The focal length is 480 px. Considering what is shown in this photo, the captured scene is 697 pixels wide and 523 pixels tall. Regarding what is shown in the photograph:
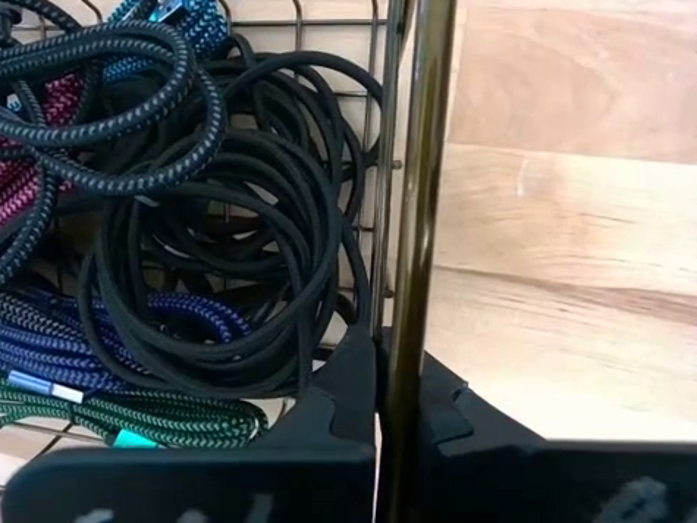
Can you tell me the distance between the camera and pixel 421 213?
2.65 inches

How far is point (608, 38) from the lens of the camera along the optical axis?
0.155 m

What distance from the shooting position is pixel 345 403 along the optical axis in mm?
69

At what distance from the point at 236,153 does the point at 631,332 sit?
0.492ft

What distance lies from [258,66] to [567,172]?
0.363 ft

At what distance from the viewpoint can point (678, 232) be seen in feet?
0.529

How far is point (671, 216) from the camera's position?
6.33 inches

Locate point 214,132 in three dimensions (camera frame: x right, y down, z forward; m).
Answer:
(-0.037, -0.035, 0.129)

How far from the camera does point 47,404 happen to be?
0.542 feet

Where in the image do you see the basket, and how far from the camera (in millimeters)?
(380, 275), 179 millimeters

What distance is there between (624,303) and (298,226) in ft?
0.381

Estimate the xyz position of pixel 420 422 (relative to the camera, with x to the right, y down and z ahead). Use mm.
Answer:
(10, 24, 70)

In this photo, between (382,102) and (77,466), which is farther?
(382,102)

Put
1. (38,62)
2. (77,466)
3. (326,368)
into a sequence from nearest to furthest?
(77,466)
(326,368)
(38,62)

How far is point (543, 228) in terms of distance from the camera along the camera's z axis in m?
0.169

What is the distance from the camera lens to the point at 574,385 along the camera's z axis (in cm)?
17.7

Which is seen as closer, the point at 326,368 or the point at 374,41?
the point at 326,368

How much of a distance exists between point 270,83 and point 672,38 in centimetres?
12.9
